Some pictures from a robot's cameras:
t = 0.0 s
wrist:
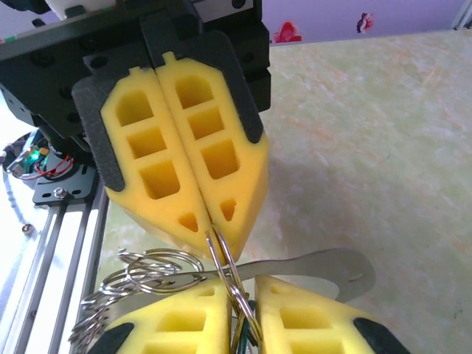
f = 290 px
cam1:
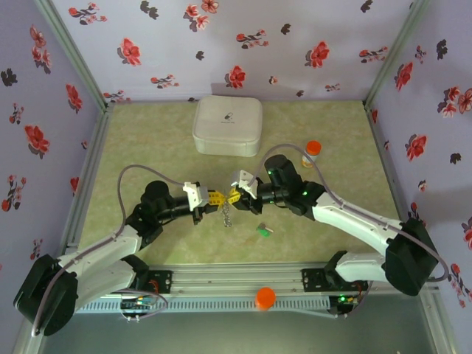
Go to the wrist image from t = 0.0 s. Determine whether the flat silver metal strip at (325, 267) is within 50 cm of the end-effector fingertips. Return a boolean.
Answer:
True
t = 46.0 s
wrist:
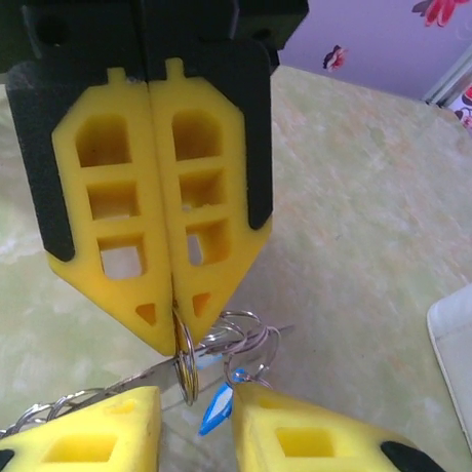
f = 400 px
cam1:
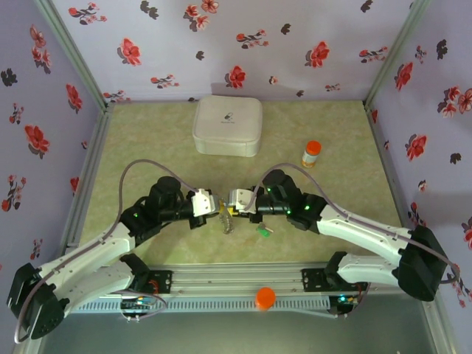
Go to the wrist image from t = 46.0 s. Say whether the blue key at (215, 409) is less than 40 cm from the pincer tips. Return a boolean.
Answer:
True
